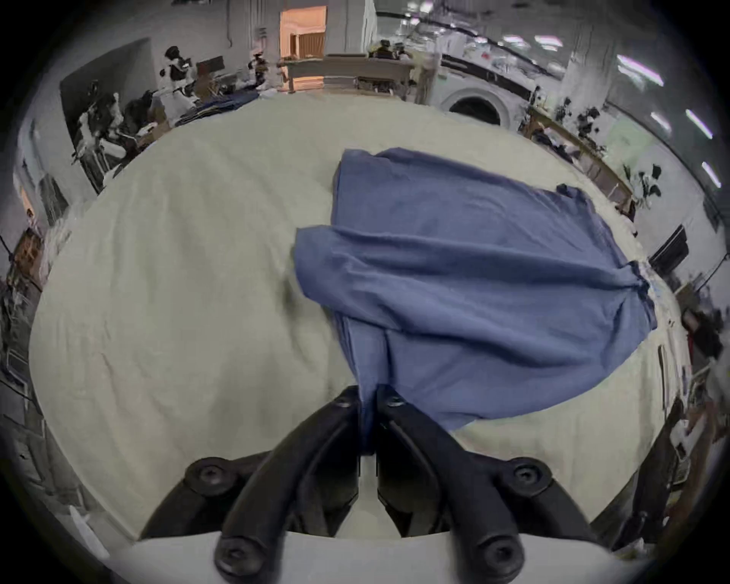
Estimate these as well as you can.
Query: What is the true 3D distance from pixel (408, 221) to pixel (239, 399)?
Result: approx. 19.7 cm
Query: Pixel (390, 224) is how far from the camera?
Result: approx. 18.8 cm
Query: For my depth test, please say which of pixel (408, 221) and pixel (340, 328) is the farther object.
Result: pixel (408, 221)
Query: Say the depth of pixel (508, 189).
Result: approx. 24.5 cm
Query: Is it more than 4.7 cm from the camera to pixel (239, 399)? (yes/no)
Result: yes
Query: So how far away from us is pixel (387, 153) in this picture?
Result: approx. 22.7 cm
